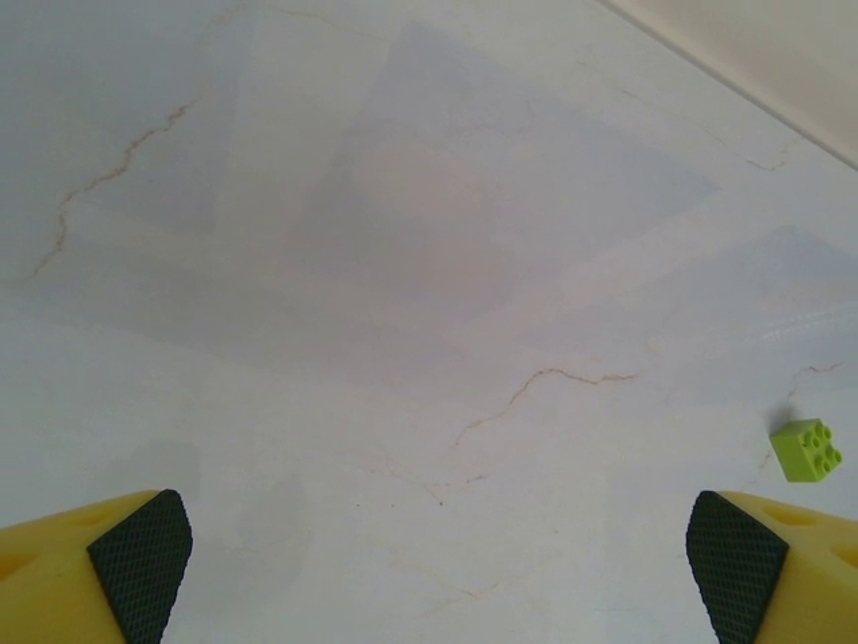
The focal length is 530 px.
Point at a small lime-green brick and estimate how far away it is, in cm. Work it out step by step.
Location: (809, 456)
Endpoints: (780, 461), (831, 439)
Apparent size = √((831 − 780)² + (461 − 439)²) = 56 px
Actual size ≈ 3.5 cm
Distance = focal length × actual size ÷ apparent size = 530 × 3.5 ÷ 56 = 33.1 cm
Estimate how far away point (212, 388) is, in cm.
20.4
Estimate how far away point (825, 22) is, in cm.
42.9
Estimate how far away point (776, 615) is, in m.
0.071
